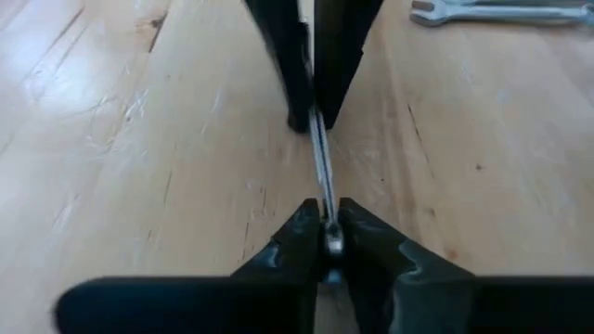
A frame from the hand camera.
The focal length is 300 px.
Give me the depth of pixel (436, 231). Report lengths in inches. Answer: 4 in
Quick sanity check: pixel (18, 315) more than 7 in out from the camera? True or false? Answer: false
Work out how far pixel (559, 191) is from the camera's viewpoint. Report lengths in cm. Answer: 12 cm
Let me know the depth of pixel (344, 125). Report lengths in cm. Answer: 13 cm
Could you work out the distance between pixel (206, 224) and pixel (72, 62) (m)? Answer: 0.12 m
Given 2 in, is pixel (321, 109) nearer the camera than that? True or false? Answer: false
